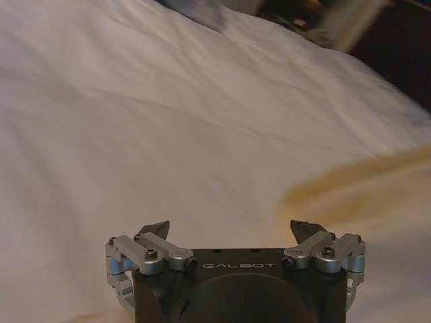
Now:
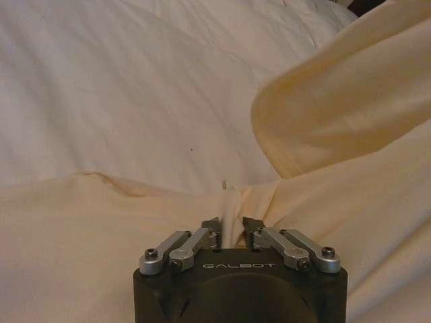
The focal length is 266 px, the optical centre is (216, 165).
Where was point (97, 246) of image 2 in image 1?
out of view
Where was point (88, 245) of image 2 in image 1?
out of view
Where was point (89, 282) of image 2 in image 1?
out of view
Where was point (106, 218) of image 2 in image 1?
out of view
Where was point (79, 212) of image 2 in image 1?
out of view
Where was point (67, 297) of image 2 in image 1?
out of view
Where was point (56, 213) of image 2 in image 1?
out of view
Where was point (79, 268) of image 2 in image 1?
out of view
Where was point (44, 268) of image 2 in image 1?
out of view
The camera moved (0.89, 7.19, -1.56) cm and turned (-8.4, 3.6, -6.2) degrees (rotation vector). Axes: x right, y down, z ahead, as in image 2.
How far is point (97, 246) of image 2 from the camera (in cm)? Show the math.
Match in image 1: out of view, so can't triangulate
Estimated depth ≈ 19.8 cm
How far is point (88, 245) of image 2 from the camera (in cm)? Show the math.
Match in image 1: out of view, so can't triangulate
Estimated depth ≈ 19.6 cm
